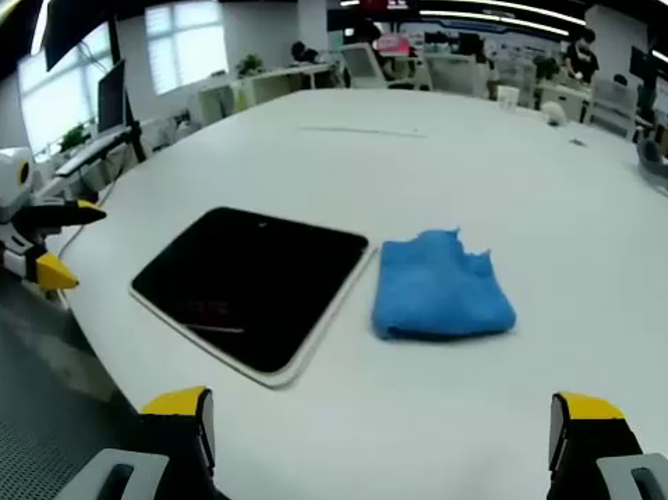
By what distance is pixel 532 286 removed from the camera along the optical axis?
0.694 feet

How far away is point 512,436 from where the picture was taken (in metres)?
0.124

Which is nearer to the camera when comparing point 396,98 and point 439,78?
point 396,98

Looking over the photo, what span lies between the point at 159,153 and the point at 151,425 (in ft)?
2.902

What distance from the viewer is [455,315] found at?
0.179 m

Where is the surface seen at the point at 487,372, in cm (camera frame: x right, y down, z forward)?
(9.9, 8.1, 16.2)

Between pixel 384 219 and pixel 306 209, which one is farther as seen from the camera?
pixel 306 209

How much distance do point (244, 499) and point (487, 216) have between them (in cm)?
34.1

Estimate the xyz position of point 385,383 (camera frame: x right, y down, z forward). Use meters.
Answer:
(0.031, 0.085, 0.170)

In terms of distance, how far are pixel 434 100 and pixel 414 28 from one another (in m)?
5.265

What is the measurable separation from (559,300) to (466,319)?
0.105 m

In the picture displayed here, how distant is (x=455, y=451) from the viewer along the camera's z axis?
0.417 feet

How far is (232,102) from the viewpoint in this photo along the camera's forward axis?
4260mm

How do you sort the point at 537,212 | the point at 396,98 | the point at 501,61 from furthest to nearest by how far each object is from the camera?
the point at 501,61 > the point at 396,98 > the point at 537,212

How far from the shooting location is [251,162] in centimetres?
50.6

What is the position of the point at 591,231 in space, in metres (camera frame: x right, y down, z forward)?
(0.310, -0.027, 0.256)

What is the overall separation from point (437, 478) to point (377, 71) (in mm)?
2296

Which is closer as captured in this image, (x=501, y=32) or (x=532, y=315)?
(x=532, y=315)

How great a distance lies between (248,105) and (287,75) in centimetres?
76.7

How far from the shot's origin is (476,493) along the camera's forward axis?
104mm

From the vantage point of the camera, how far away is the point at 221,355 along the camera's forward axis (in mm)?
195

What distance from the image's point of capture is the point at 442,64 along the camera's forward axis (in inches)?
70.36

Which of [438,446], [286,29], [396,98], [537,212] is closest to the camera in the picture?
[438,446]
